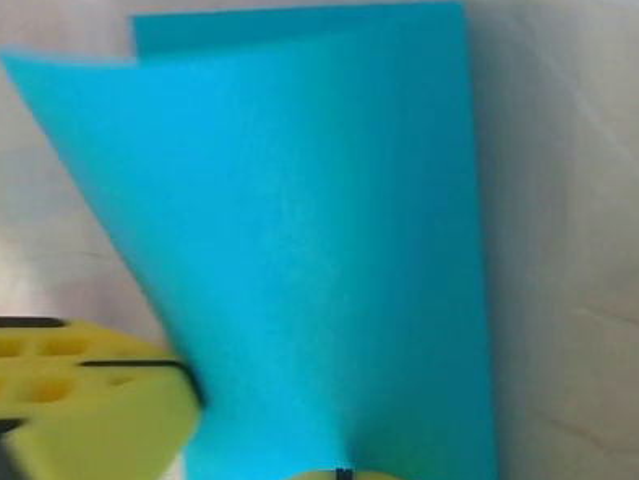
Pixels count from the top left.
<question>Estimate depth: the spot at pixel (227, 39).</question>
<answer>10.6 cm from the camera.</answer>
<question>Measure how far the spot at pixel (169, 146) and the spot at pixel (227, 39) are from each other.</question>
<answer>2.6 cm or so.</answer>
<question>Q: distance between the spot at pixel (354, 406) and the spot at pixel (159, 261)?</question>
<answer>Around 6.3 cm.</answer>
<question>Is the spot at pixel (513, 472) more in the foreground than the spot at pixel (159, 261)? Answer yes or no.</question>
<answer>yes</answer>
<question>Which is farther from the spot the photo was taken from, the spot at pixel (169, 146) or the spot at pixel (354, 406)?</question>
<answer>the spot at pixel (169, 146)</answer>
